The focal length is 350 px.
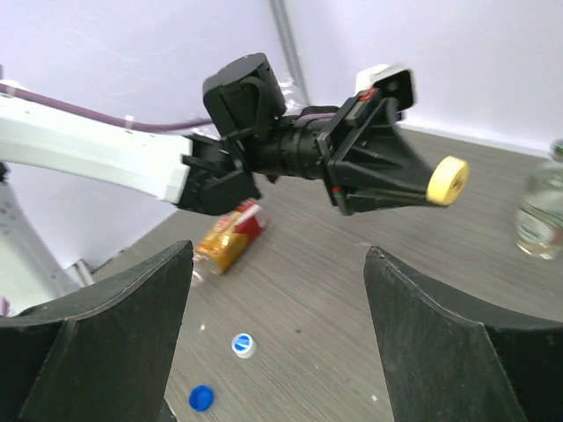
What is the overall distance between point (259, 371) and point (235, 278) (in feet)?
0.576

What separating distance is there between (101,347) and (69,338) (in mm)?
13

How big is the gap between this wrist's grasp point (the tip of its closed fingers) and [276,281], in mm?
431

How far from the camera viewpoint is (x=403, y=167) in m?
0.255

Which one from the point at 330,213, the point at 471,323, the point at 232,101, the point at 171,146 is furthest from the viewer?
the point at 330,213

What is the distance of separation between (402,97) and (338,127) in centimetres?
10.7

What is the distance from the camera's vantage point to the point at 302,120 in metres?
0.327

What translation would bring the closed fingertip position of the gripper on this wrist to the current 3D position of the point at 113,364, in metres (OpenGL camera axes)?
(-0.038, -0.019, 0.068)

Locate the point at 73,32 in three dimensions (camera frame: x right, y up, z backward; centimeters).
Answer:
(-37.9, 32.2, -61.6)

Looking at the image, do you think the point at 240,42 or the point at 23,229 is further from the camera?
the point at 240,42

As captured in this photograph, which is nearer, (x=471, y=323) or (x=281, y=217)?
(x=471, y=323)

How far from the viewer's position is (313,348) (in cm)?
46.7

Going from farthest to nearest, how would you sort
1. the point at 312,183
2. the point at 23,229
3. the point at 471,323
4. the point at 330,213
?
1. the point at 312,183
2. the point at 330,213
3. the point at 23,229
4. the point at 471,323

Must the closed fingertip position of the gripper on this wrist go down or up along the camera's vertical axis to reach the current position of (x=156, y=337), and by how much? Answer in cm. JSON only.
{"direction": "down", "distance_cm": 2.2}

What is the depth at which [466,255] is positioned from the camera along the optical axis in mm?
502

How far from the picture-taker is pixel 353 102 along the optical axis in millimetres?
300

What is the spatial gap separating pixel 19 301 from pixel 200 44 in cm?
62.3

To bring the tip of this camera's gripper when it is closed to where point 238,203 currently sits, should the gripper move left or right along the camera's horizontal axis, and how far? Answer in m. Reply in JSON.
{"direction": "left", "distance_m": 0.042}

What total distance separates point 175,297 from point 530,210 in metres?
0.464

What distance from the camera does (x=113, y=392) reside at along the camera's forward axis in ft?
0.269

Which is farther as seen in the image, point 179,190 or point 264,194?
point 264,194

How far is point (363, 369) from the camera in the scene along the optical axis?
1.404ft

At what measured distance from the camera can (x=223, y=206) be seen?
1.146 ft

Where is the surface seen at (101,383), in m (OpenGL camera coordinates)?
(-0.041, -0.039, -0.077)

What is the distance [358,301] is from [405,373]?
1.366ft

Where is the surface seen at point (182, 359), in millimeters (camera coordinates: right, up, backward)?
(-151, -223, -514)

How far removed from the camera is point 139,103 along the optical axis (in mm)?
732
